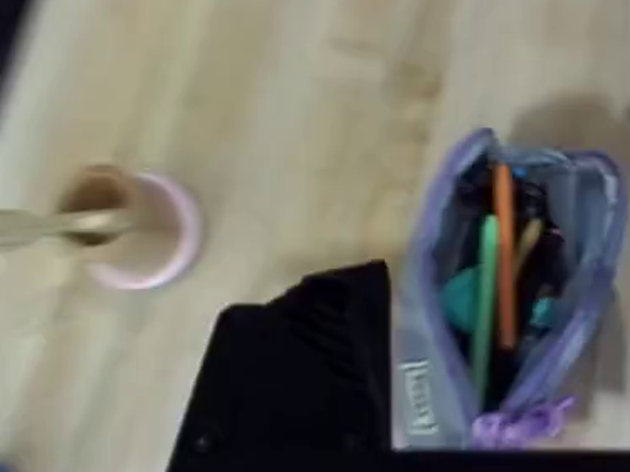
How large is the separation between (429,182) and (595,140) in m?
0.12

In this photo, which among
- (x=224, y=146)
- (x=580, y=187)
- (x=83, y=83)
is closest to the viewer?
(x=580, y=187)

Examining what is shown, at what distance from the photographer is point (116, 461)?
1.380 ft

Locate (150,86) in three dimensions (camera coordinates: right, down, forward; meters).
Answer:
(-0.119, -0.110, 0.466)

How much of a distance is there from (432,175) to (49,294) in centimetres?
27.9

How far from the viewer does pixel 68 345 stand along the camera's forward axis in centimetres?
44.1

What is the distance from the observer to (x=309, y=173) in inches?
17.00

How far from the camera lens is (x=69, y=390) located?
43.6 centimetres

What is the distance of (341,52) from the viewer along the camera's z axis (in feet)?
1.46

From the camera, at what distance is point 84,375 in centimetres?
43.5

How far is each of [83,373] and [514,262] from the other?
297 millimetres

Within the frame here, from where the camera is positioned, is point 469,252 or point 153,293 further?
point 153,293

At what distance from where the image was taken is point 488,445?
294mm

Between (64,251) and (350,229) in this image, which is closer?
(350,229)

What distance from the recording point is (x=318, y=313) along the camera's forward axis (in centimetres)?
14.4

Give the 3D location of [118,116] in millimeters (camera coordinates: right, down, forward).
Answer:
(-141, -87, 466)

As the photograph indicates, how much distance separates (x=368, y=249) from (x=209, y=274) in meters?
0.11

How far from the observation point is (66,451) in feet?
1.41

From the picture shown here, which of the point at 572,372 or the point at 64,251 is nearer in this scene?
the point at 572,372

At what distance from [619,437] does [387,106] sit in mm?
267

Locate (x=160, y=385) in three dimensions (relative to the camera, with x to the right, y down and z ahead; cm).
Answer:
(-10.2, 10.0, 42.4)

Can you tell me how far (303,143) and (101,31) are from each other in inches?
7.11

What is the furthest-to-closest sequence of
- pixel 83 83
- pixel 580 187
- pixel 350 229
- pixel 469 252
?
1. pixel 83 83
2. pixel 350 229
3. pixel 469 252
4. pixel 580 187
